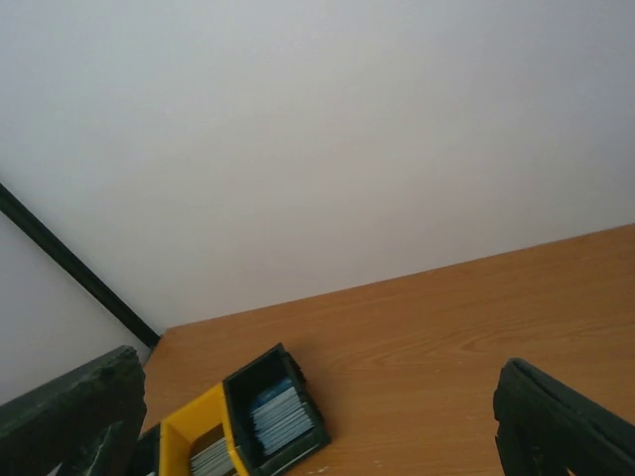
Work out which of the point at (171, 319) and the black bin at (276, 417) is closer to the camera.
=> The black bin at (276, 417)
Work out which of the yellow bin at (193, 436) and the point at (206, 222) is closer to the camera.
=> The yellow bin at (193, 436)
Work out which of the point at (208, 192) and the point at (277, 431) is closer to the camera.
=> The point at (277, 431)
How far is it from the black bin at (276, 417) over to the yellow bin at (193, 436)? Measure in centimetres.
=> 16.8 cm
